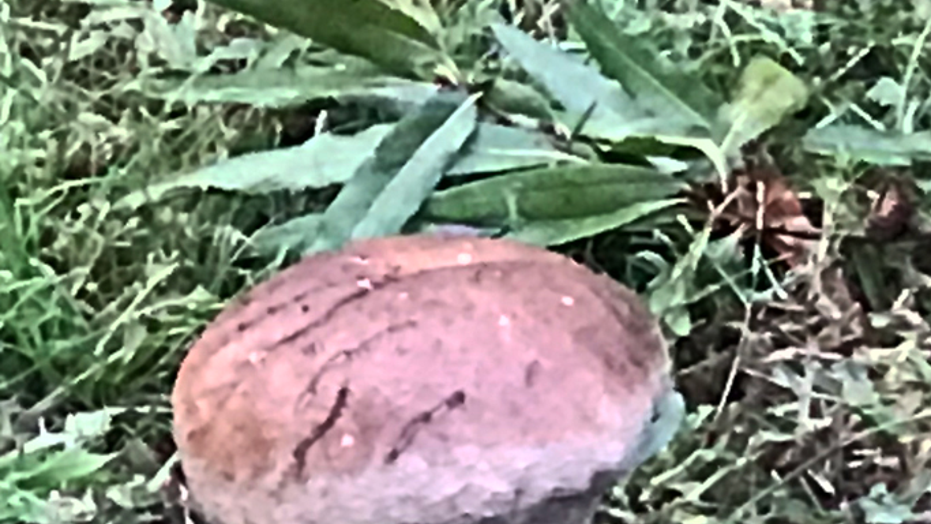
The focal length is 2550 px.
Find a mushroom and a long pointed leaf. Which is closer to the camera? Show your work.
Mushroom: pixel (421, 444), depth ~ 54.5 cm
Long pointed leaf: pixel (286, 86), depth ~ 76.9 cm
Comparison: 54.5 < 76.9
Closer to the camera: mushroom
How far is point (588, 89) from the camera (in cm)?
76.0
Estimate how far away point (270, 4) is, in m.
0.737
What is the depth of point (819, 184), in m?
0.749
